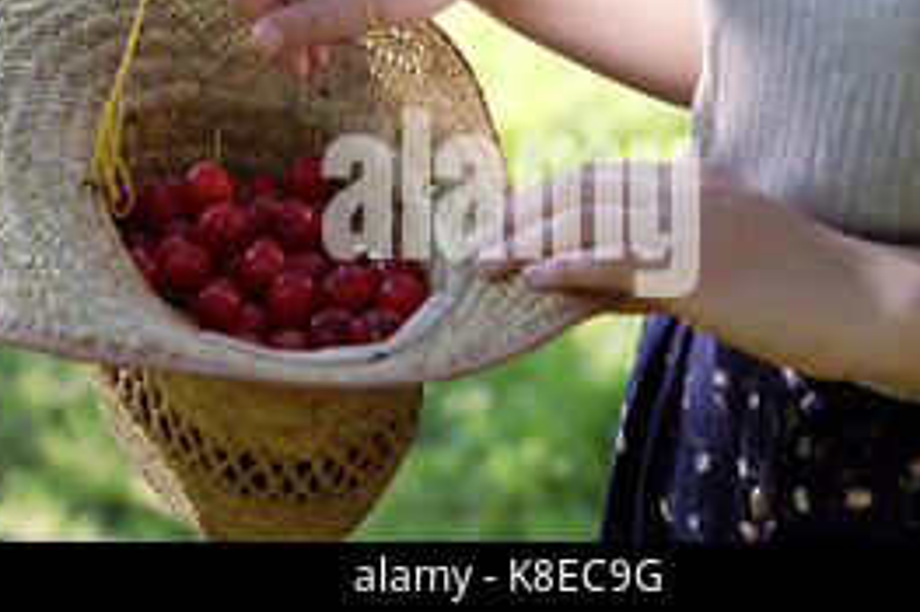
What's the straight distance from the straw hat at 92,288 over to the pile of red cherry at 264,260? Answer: 0.177 m
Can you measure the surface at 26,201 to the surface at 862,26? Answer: 0.390 m
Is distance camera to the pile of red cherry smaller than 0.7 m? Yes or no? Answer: no
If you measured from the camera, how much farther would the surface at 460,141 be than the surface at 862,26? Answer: 0.266 m
